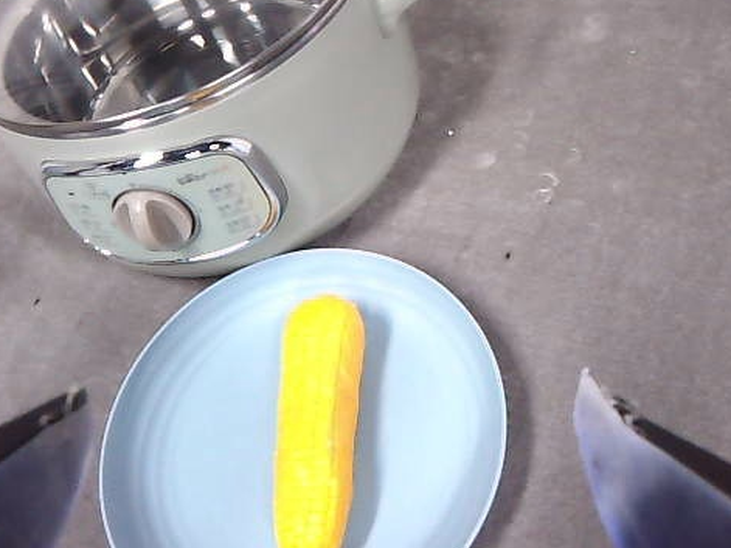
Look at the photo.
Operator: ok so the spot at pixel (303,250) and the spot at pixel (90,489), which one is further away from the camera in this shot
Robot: the spot at pixel (303,250)
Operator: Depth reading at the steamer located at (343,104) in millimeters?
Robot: roughly 352 millimeters
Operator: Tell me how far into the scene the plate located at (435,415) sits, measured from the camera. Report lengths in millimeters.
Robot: roughly 339 millimeters
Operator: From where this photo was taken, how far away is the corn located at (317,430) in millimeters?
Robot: roughly 314 millimeters
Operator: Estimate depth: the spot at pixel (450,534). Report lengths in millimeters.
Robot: roughly 299 millimeters
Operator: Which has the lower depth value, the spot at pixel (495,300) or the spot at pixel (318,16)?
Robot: the spot at pixel (318,16)
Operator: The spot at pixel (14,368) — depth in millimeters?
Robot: roughly 422 millimeters
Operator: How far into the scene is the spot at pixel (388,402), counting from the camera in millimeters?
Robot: roughly 348 millimeters
